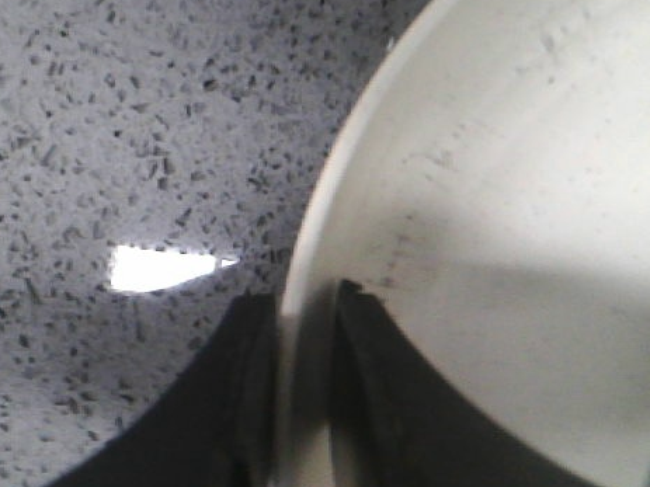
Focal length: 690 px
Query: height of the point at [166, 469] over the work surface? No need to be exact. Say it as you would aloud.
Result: seven centimetres
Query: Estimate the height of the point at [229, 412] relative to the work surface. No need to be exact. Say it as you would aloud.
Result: six centimetres
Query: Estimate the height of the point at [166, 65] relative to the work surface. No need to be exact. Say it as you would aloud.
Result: zero centimetres
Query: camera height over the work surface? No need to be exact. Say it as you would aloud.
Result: fourteen centimetres
